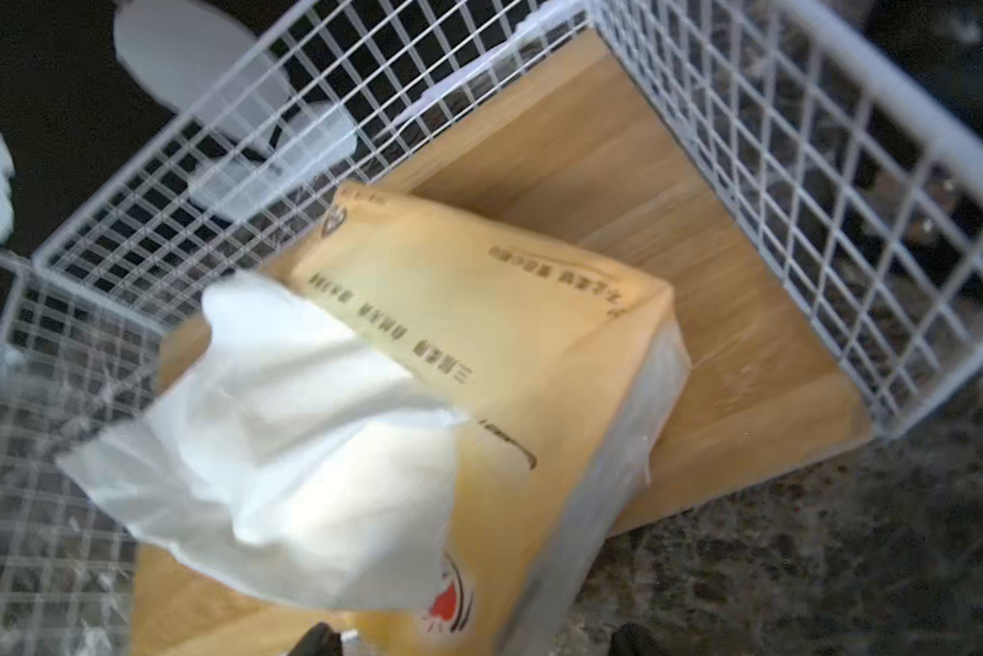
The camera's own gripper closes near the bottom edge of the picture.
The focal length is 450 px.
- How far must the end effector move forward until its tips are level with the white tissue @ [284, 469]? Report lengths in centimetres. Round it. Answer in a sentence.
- In the pointing direction, the distance still to close between the jaws and the white tissue @ [284, 469] is 3 centimetres.
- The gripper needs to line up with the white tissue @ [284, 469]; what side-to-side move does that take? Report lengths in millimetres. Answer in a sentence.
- The horizontal offset in the image from the tool tip to the white tissue @ [284, 469] is 46 millimetres to the left.
